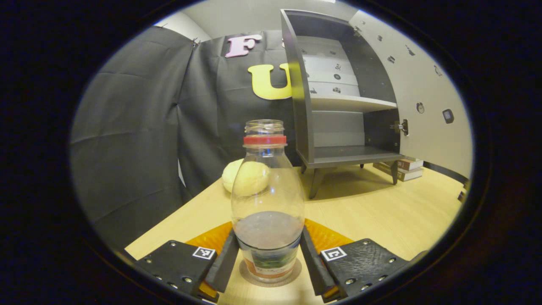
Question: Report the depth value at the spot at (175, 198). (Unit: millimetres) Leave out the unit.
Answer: 675

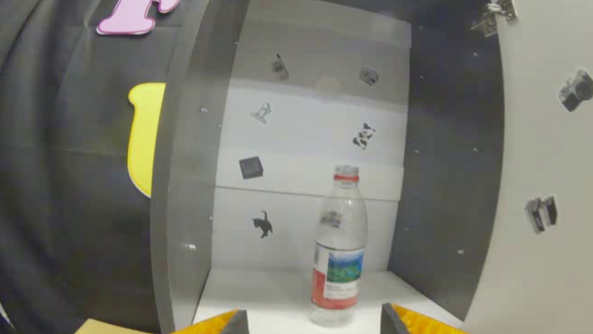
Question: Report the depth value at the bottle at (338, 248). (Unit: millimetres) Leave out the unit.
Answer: 339

